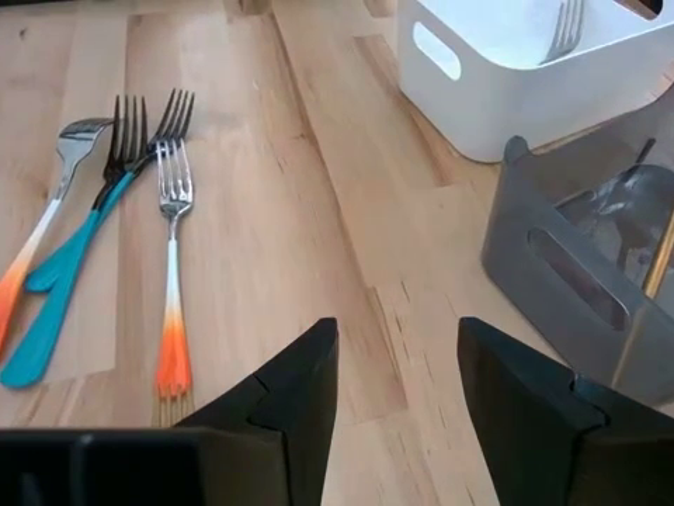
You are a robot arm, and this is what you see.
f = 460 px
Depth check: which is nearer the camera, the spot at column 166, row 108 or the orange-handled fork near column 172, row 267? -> The orange-handled fork near column 172, row 267
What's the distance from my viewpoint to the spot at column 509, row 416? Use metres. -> 0.079 m
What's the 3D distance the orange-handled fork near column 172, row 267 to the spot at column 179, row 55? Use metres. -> 0.233 m
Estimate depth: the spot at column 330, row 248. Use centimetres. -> 28.2 cm
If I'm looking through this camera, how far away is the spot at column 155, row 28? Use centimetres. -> 43.5 cm
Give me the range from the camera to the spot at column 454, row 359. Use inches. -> 9.4 in
